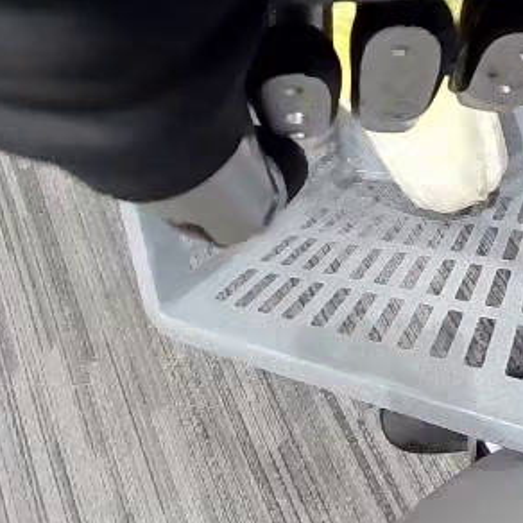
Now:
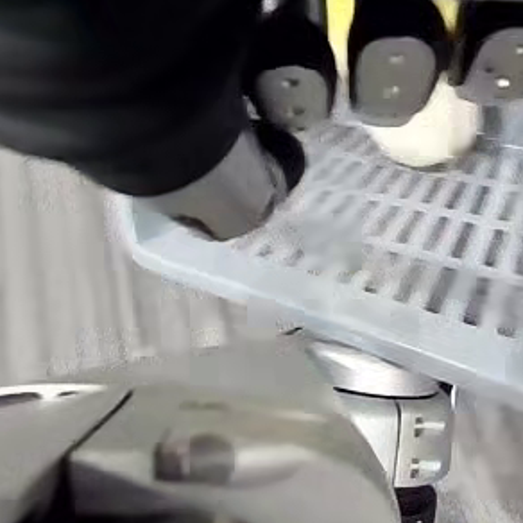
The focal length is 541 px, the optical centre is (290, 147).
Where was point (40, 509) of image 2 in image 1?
out of view
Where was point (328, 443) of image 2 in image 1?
out of view
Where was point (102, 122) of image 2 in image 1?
on the gripper
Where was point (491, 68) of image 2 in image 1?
on the gripper
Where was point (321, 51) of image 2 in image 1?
on the gripper
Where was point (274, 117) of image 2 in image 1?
on the gripper
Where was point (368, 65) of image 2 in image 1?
on the gripper
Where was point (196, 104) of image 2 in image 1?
on the gripper
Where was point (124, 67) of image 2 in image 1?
on the gripper
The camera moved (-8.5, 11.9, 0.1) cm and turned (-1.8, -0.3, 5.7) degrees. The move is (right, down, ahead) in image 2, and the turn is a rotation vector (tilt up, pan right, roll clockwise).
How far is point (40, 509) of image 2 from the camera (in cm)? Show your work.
In image 1: out of view, so can't triangulate
Depth by eye ≈ 6.0 cm
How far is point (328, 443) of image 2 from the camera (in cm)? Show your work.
In image 1: out of view, so can't triangulate
Depth by eye ≈ 8.3 cm
